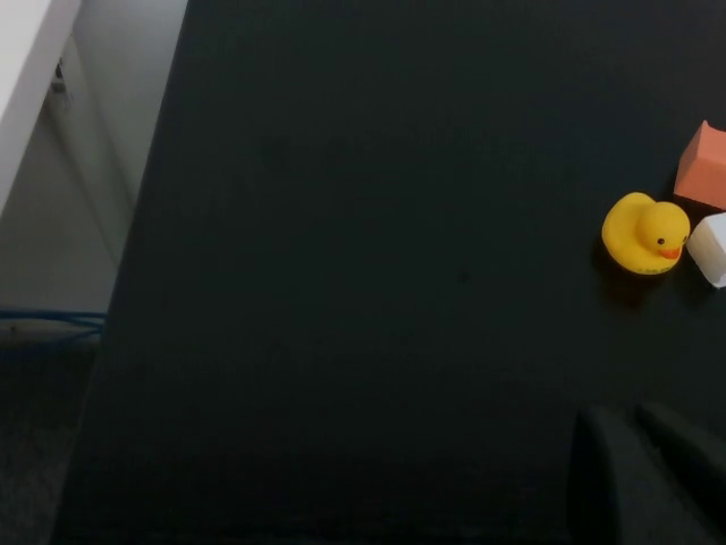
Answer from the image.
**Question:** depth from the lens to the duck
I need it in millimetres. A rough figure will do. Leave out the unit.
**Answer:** 452

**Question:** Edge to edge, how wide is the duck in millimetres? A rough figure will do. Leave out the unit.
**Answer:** 51

